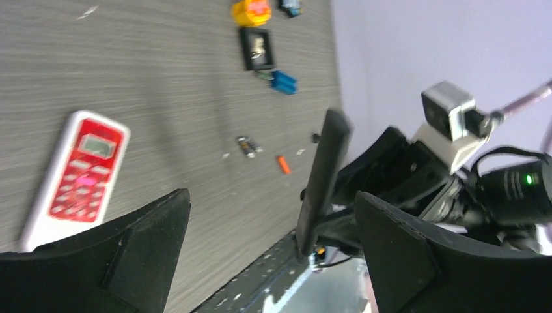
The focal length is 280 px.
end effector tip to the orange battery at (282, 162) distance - 16.1 inches
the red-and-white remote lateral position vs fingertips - left 7.2 inches
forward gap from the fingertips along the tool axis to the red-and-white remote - 2.0 inches
